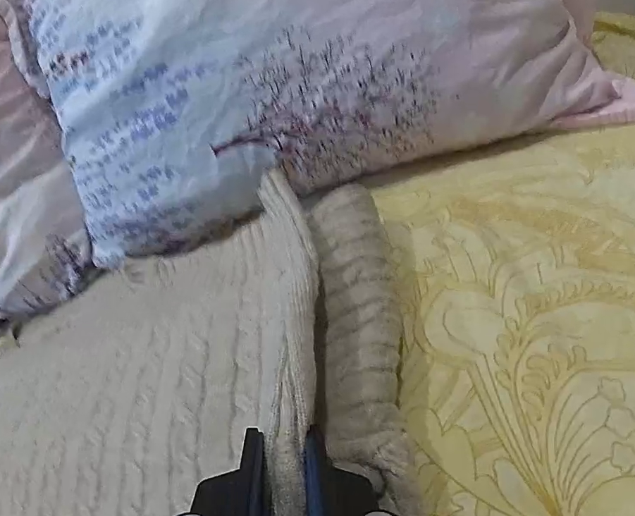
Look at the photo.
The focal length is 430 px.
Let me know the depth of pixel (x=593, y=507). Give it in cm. 9.6
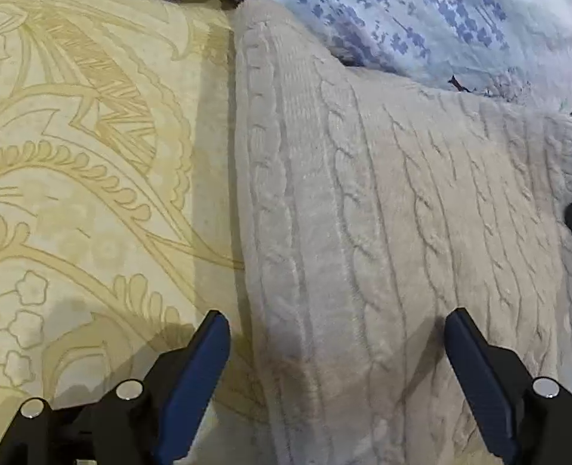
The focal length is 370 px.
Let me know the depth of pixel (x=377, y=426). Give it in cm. 10.7
